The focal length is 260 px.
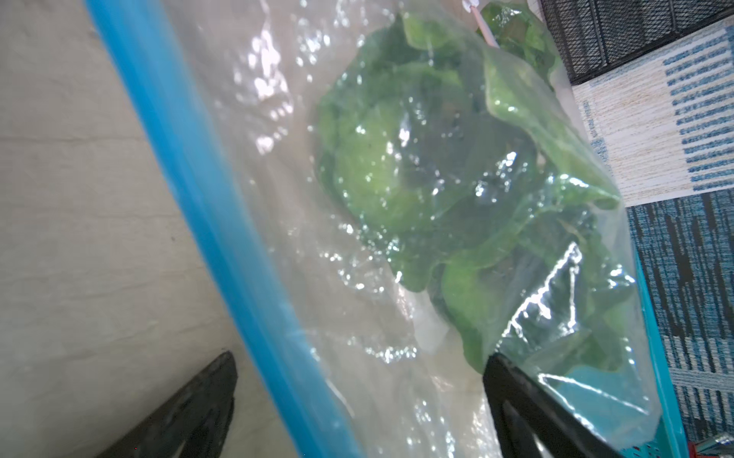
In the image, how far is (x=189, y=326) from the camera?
98mm

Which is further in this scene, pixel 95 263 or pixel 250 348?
pixel 250 348

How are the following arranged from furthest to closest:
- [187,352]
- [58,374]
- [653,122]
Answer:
[653,122] → [187,352] → [58,374]

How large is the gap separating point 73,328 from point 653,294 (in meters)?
0.78

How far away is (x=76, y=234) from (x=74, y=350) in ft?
0.11

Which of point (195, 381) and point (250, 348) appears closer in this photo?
point (195, 381)

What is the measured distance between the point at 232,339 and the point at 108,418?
38 millimetres

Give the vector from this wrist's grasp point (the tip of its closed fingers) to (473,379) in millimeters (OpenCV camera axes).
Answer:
(67, 36, 61)

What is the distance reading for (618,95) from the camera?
1.442ft

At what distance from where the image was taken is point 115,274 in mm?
86

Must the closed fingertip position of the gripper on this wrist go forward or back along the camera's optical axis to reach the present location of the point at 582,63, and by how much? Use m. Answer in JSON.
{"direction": "forward", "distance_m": 0.345}

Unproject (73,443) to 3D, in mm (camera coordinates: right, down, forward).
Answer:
(-84, 59, 75)

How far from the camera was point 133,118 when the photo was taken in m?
0.10

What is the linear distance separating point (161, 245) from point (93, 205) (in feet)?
0.07

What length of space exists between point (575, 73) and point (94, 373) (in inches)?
25.65

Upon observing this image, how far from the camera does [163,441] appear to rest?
0.209 feet

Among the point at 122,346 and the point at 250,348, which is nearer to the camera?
the point at 122,346

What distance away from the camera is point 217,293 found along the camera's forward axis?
0.11 m

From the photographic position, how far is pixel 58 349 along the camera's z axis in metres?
0.08

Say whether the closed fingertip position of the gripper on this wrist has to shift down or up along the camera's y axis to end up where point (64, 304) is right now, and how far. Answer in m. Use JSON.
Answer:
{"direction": "up", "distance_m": 0.029}

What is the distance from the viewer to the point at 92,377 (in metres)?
0.08

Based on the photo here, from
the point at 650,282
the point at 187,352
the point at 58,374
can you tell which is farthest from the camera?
the point at 650,282

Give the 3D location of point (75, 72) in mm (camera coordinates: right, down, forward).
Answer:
(-97, -48, 86)

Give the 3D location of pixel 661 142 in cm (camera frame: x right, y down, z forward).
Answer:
(49.6, -13.1, 42.7)

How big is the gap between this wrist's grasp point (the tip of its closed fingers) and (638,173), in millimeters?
622

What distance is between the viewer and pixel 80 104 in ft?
0.28

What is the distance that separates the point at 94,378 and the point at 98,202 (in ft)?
0.17
